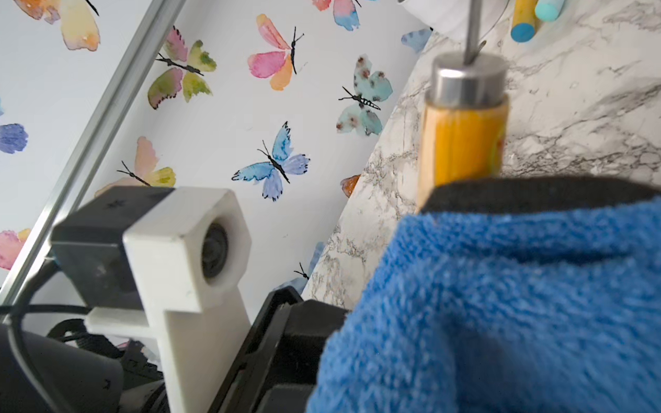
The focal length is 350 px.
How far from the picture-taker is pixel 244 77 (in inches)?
26.13

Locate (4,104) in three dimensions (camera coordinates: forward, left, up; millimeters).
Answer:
(607, 471, 140)

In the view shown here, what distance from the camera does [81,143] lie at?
0.577 meters

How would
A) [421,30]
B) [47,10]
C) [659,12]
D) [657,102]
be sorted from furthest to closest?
[421,30], [47,10], [659,12], [657,102]

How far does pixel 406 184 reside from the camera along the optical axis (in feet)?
1.595

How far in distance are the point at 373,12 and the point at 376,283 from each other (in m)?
0.722

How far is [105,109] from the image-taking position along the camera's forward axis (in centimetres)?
57.8

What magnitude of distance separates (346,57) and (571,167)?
524mm

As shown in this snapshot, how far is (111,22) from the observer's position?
0.611 meters

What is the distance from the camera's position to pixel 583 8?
312 mm

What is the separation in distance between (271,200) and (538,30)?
519mm

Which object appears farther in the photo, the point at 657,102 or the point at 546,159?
the point at 546,159

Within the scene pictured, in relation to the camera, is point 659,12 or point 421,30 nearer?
point 659,12

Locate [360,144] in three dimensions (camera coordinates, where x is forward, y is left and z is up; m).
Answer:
(0.725, -0.066, 0.120)

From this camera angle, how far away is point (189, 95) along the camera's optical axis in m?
0.652

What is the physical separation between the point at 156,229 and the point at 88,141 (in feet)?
1.871

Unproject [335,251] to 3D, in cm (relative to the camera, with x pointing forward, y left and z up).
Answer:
(62.2, -1.4, -7.3)

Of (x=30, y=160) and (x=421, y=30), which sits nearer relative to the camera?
(x=30, y=160)

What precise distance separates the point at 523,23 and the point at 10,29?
0.706 m

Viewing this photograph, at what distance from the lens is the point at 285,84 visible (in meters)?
0.679

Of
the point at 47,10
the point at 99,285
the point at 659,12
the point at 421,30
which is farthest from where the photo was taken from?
the point at 421,30

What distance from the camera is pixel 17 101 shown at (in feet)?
1.999

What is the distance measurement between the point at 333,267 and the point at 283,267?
0.172 m
